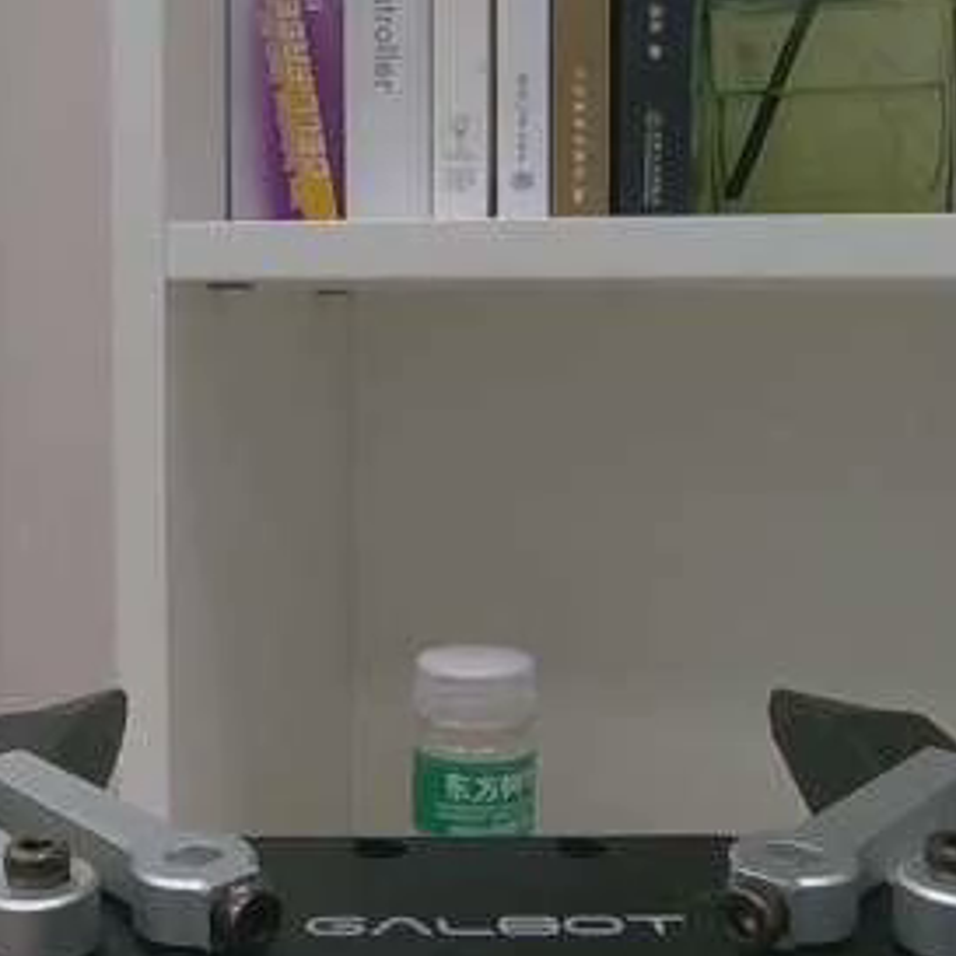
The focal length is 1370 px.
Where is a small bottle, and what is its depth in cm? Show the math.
Position in the image: (470, 744)
Edge pixels: (418, 740), (537, 740)
Span in the image = 537 − 418 = 119 px
Real span ≈ 3.9 cm
Depth = focal length × real span / span in the image = 1370 × 3.9 / 119 = 44.9 cm
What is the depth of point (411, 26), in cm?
46.2
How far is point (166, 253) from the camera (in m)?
0.427
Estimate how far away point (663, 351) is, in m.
0.624
